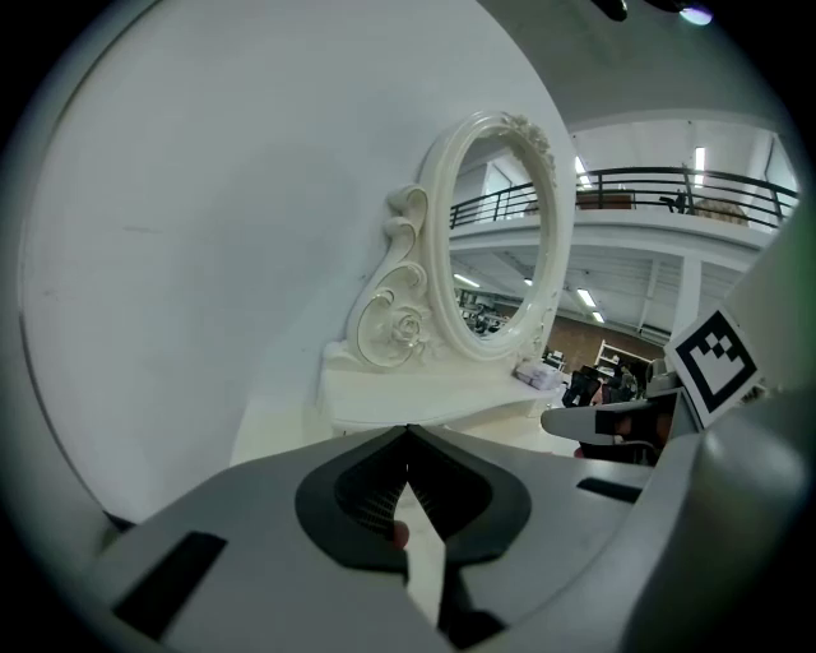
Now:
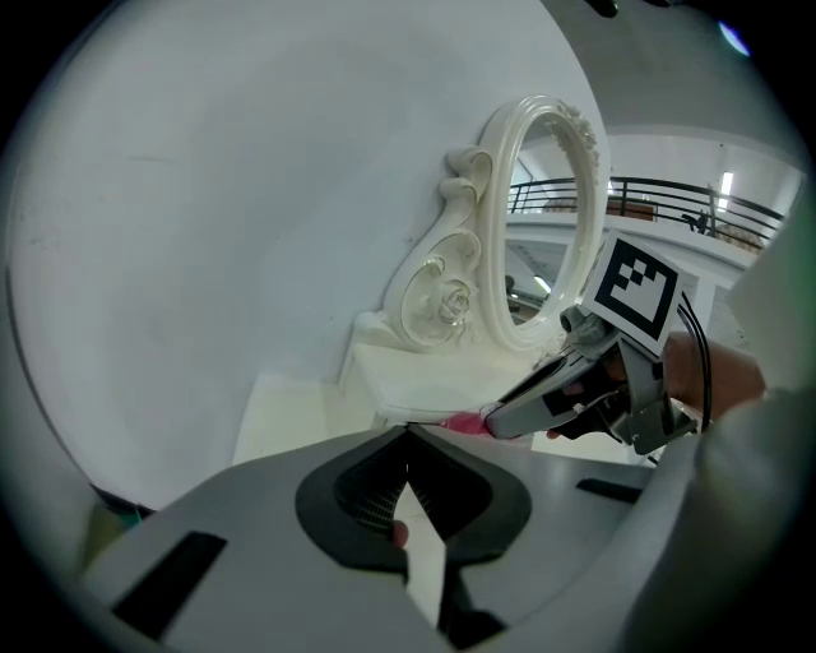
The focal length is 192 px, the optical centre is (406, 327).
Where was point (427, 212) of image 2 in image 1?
[377, 249]
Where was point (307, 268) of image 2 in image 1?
[279, 311]
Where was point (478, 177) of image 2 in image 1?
[416, 213]
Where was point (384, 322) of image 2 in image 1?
[345, 350]
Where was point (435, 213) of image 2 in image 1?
[383, 250]
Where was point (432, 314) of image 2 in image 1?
[389, 339]
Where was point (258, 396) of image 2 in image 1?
[248, 417]
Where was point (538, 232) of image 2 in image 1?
[521, 236]
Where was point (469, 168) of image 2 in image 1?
[407, 206]
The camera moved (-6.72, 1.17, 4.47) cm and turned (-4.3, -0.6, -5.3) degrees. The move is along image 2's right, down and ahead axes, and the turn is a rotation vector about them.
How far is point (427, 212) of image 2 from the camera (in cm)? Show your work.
In image 1: (377, 249)
Lens distortion: too large to triangulate
Estimated depth ≈ 26.3 cm
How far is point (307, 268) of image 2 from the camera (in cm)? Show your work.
In image 1: (279, 311)
Lens distortion: too large to triangulate
Estimated depth ≈ 22.6 cm
